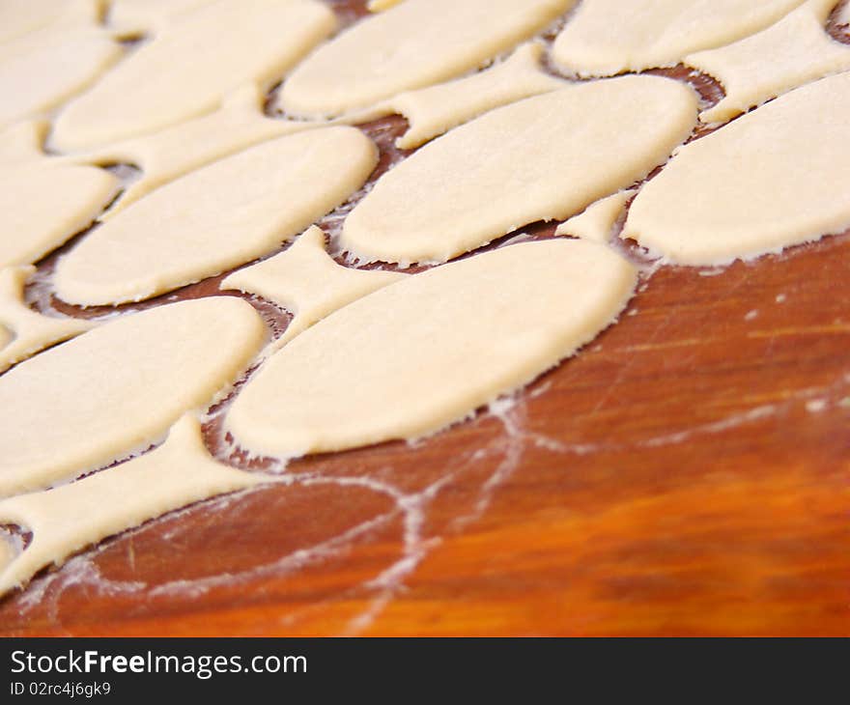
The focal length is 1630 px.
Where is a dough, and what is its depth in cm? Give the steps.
Location: (431, 347)
Edges: (231, 431), (631, 266)
Size in pixels = √((631 − 231)² + (431 − 266)²) = 433 px
Physical size ≈ 7.3 cm
Depth = focal length × physical size ÷ size in pixels = 1630 × 7.3 ÷ 433 = 27.5 cm
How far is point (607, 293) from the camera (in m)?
0.274
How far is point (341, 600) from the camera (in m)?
0.244
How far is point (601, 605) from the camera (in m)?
0.239
